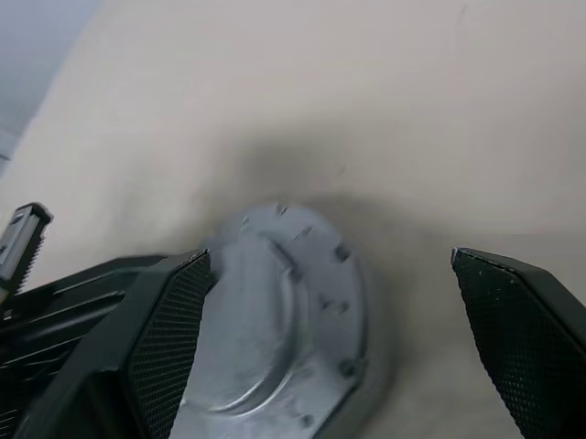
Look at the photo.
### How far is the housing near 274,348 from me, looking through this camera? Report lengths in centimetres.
10.9

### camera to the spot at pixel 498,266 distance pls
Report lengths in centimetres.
8.0

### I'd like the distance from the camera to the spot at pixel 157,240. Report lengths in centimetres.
23.9

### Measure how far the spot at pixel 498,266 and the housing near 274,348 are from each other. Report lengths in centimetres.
6.5

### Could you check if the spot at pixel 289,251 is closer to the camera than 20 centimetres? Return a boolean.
true

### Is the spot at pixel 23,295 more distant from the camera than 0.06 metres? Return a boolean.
true

